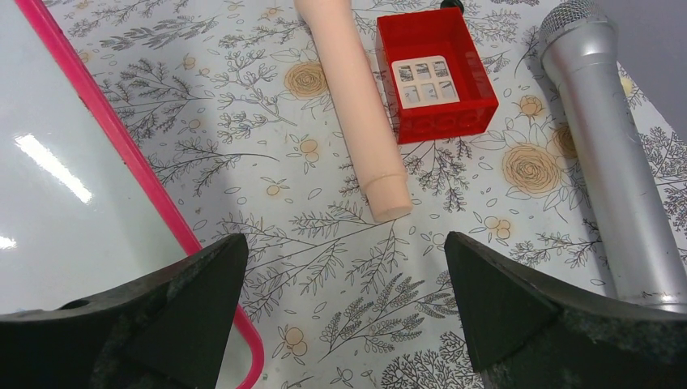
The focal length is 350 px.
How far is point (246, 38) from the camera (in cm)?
31.0
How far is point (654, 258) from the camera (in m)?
0.18
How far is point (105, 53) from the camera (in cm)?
31.0
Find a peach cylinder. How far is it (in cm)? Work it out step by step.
Pixel: (368, 166)
Endpoints: (336, 112), (380, 97)
Size in the image = √((380 - 336)² + (112 - 97)²) = 46 px
Physical size ≈ 3.2 cm
Depth = focal length · physical size / size in the image = 350 · 3.2 / 46 = 24.3 cm
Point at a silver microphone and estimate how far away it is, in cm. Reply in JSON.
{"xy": [578, 32], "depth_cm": 23.8}
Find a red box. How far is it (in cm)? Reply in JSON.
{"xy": [418, 36], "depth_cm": 27.8}
